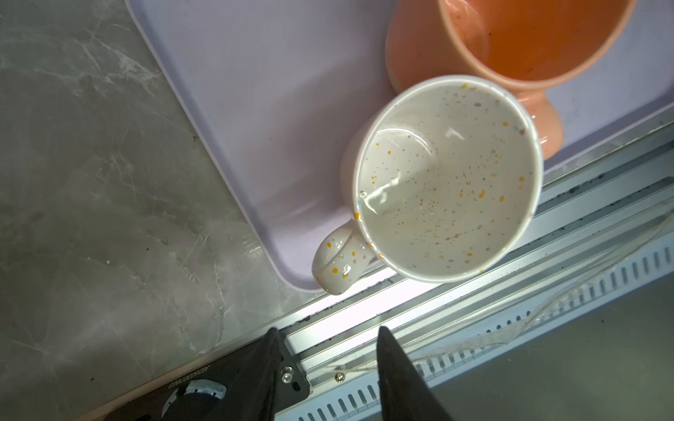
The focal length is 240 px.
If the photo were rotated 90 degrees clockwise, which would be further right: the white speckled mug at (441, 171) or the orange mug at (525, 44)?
the orange mug

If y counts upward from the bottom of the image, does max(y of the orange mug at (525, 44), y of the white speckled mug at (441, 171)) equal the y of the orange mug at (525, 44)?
yes

